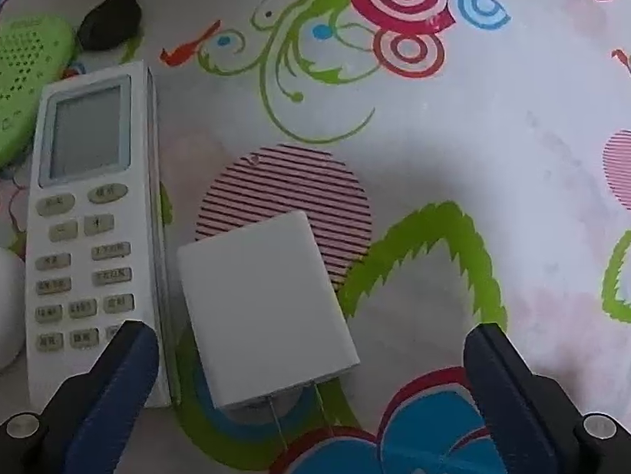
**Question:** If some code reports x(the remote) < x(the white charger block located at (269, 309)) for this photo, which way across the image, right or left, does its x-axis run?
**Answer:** Right

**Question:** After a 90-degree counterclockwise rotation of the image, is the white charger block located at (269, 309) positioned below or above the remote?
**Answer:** Above

